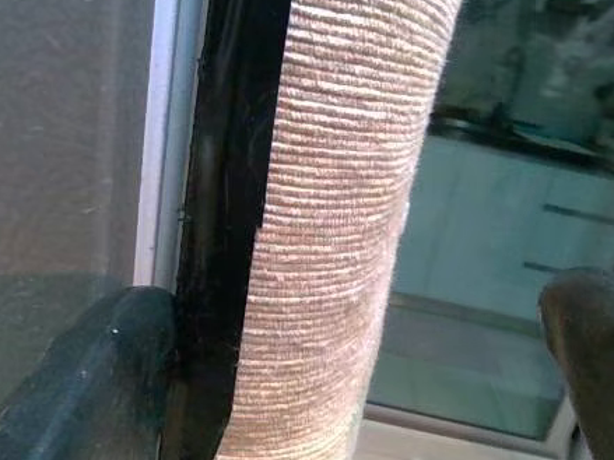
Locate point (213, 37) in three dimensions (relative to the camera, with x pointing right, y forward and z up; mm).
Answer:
(-12, 74, 25)

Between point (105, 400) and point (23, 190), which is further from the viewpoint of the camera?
point (23, 190)

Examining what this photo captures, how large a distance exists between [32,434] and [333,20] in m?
0.061

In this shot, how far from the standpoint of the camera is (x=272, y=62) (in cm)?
7.5

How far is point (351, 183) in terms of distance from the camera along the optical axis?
0.092 m

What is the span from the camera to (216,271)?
0.294 ft

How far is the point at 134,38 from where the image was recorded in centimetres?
8.1

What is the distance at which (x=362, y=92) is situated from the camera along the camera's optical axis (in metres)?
0.086

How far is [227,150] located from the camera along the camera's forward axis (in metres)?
0.082

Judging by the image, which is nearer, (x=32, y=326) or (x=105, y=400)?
(x=105, y=400)

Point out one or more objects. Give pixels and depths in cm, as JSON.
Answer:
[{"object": "woven cover", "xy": [346, 218], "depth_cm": 9.5}]

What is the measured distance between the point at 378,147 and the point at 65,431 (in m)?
0.060

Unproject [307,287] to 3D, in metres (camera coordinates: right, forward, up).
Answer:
(0.000, 0.095, -0.010)

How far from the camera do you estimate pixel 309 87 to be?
0.270ft

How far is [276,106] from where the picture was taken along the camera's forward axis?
8.1 centimetres

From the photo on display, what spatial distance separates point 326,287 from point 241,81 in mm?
39

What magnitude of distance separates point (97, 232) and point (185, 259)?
16 millimetres
